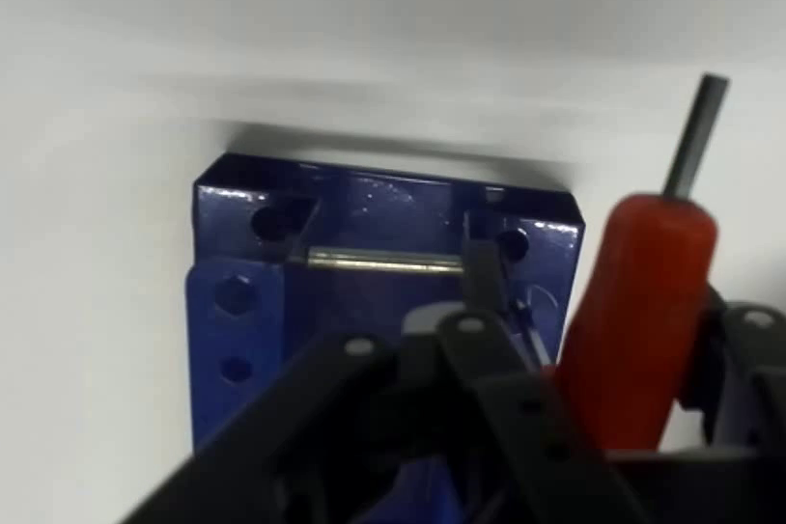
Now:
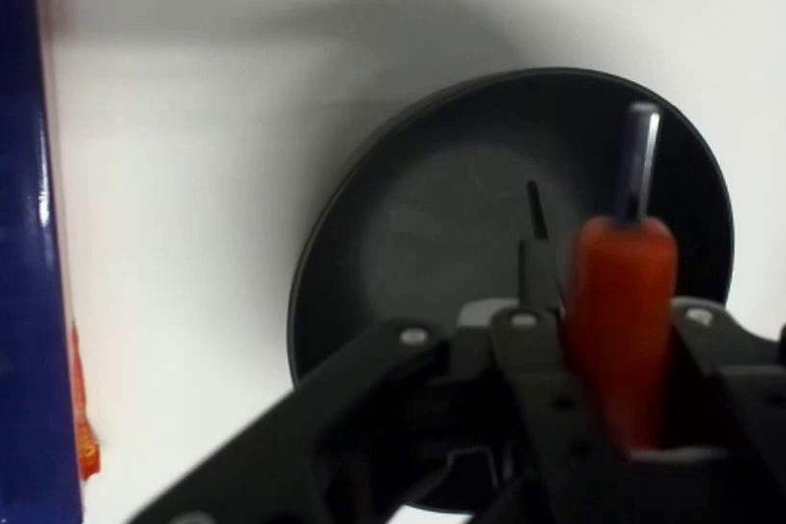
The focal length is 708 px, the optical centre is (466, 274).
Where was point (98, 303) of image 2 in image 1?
hidden
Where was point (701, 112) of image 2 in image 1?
out of view
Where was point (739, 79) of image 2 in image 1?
out of view
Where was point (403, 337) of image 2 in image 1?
on the gripper
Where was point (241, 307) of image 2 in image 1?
hidden
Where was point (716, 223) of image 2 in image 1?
out of view
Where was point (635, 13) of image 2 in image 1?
out of view
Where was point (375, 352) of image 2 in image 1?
on the gripper
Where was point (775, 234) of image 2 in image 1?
out of view
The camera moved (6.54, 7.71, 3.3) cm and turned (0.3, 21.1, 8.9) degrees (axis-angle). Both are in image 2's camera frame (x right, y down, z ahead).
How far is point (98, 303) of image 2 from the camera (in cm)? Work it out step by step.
Match in image 1: hidden, so can't triangulate
Depth: about 24.6 cm
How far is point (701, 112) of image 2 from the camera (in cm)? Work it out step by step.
Match in image 1: out of view, so can't triangulate
Depth: about 31.1 cm
